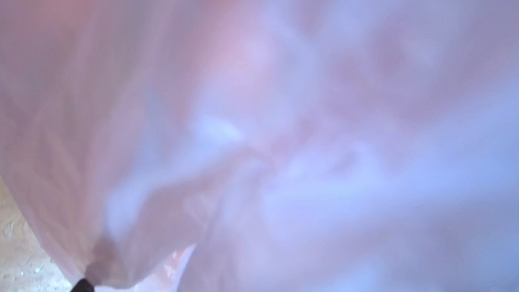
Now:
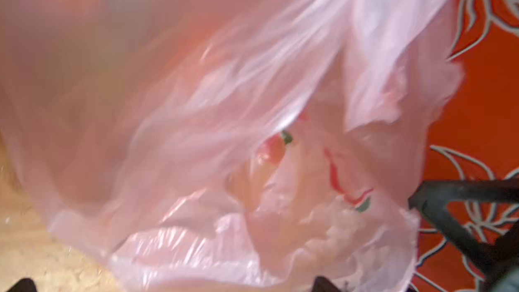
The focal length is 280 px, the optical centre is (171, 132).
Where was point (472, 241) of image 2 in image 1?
moved
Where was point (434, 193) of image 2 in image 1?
moved
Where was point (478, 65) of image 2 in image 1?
out of view
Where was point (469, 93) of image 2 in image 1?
out of view
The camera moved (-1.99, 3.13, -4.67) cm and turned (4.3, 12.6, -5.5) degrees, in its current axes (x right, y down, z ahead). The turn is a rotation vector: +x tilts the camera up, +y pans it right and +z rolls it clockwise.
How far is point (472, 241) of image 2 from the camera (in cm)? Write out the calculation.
Same point in image 1: it moved, so can't triangulate
Depth by eye ≈ 14.6 cm
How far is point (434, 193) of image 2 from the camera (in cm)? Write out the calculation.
Same point in image 1: it moved, so can't triangulate
Depth by eye ≈ 14.0 cm
